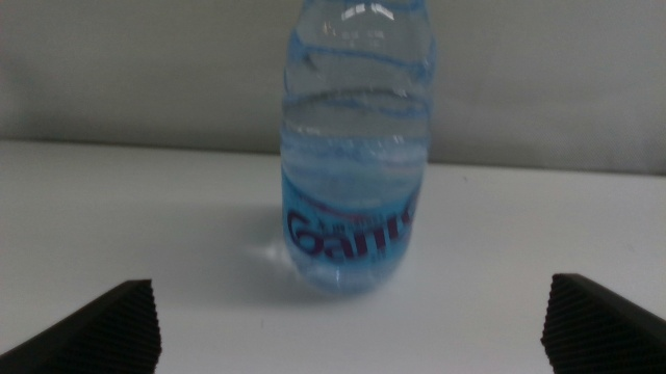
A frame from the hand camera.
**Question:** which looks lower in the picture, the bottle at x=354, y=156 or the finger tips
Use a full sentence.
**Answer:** The finger tips are lower in the picture.

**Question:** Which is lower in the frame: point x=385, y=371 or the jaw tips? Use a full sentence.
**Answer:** Point x=385, y=371 is lower in the frame.

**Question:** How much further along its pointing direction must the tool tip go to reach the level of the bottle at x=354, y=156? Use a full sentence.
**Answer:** The fingertips would draw even with the bottle at x=354, y=156 after a forward move of 7.2cm.

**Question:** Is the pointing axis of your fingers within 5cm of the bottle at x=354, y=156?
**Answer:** yes

